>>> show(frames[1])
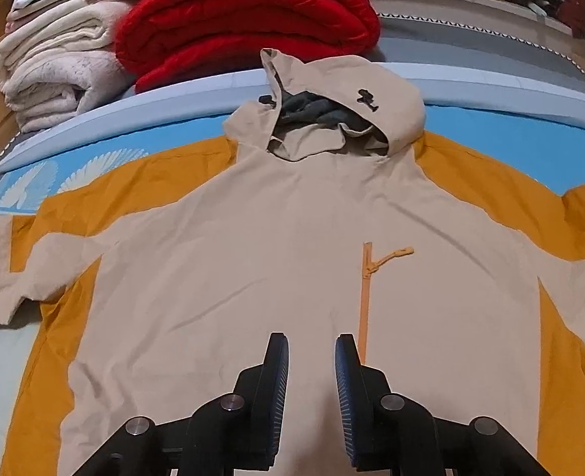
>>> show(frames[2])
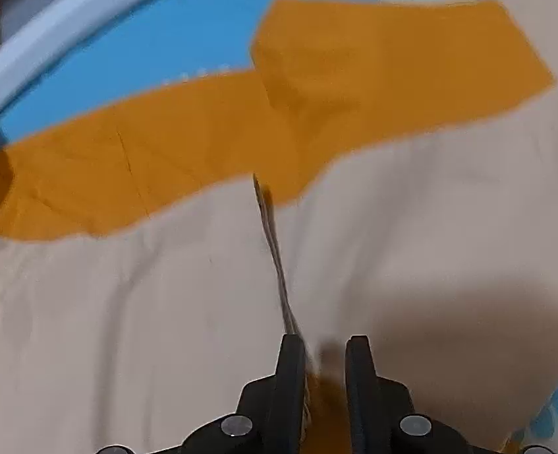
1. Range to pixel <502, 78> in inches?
8.2 in
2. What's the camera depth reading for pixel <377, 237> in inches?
6.5 in
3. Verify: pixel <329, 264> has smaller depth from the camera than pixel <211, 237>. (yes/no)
yes
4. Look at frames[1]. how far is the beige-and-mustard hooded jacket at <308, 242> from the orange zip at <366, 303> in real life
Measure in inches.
3.3 in
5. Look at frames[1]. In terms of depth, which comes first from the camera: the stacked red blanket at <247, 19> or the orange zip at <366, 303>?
the orange zip
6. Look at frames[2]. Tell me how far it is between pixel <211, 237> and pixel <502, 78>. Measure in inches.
7.6 in
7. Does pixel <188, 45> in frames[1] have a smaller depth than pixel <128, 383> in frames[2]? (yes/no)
no
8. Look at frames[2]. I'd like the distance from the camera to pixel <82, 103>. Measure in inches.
11.9 in
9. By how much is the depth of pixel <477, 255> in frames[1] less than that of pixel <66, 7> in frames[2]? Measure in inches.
5.4 in
